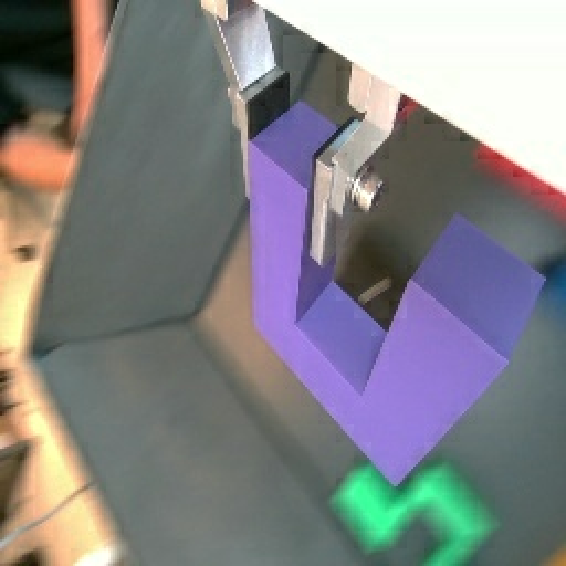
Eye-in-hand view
Between point <182, 206> and point <116, 171>, the greater distance from the camera belongs to point <182, 206>.
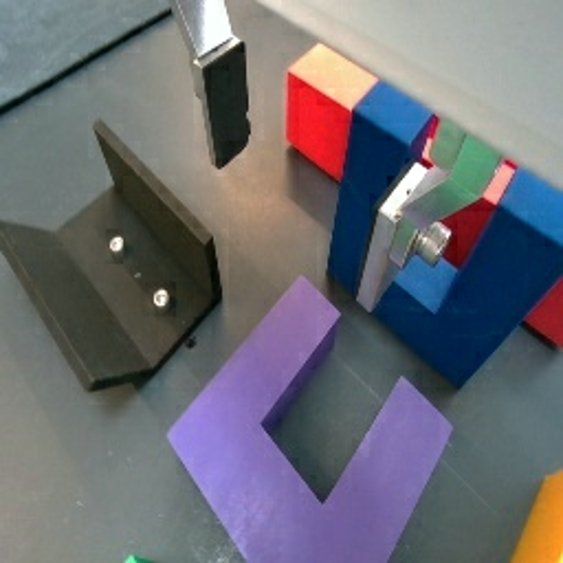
Between point <438, 377> and point <238, 238>, the greater distance from the camera belongs to point <238, 238>.
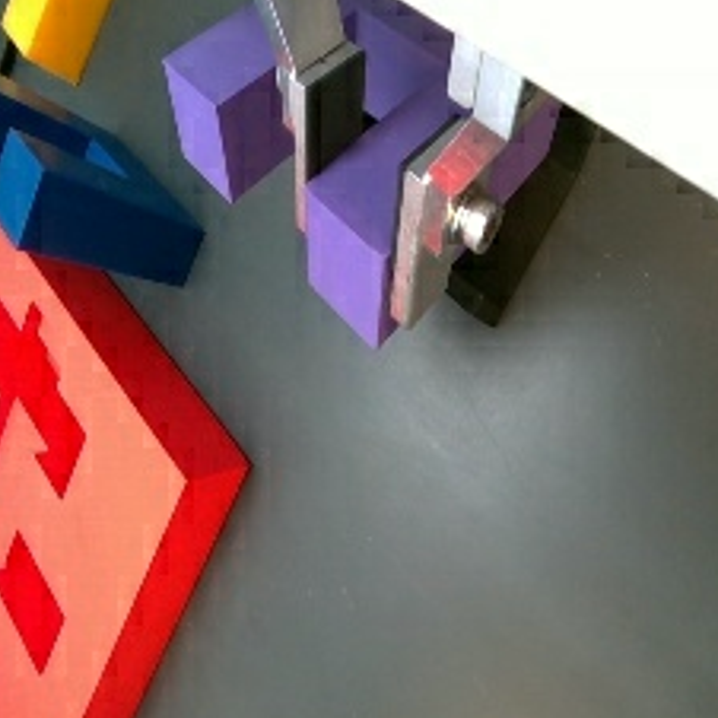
Between point <11, 713> and point <621, 605>, the greater distance from the camera belongs to point <11, 713>.
